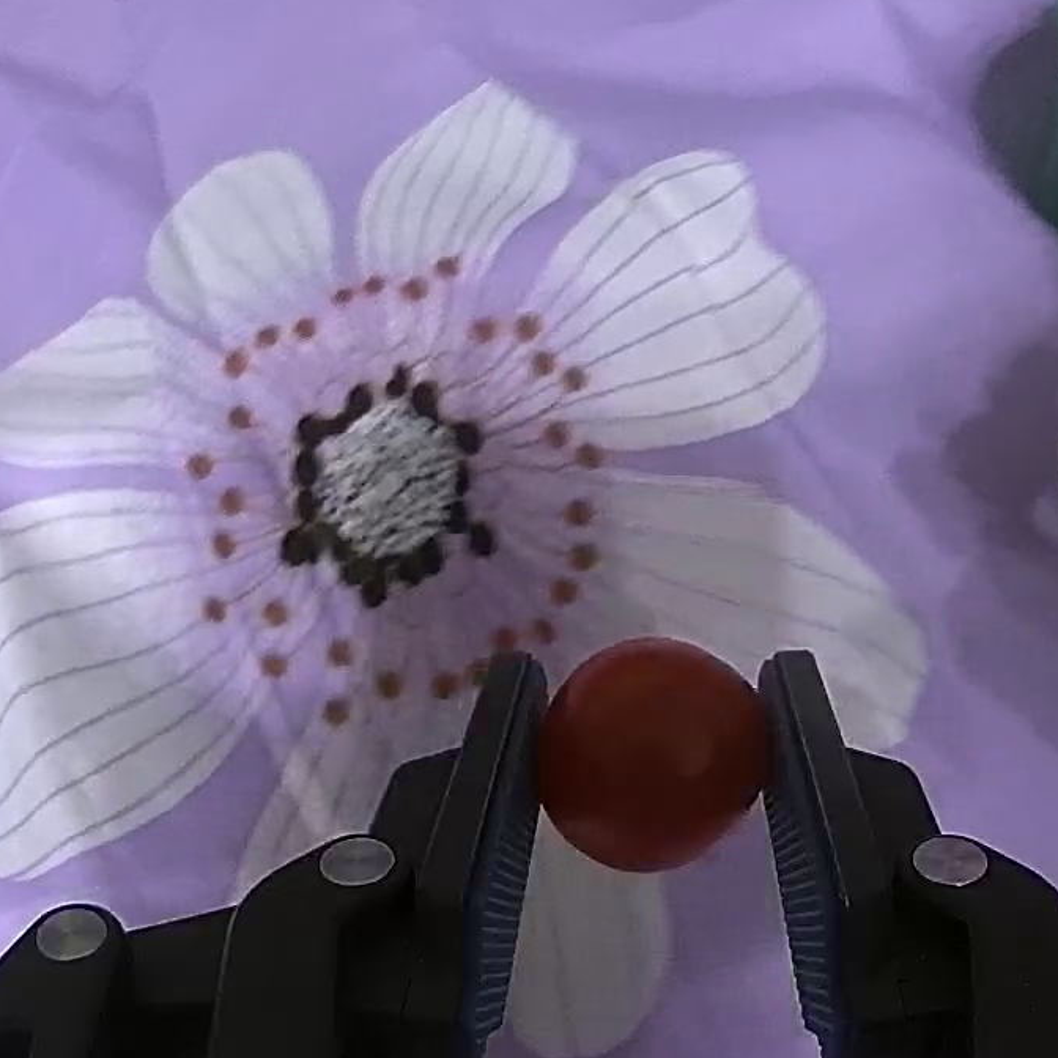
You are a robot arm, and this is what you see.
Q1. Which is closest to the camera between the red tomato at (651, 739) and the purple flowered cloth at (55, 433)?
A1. The red tomato.

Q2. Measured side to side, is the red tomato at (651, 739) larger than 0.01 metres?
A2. Yep.

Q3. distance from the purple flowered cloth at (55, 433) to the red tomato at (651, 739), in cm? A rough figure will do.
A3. 17 centimetres.

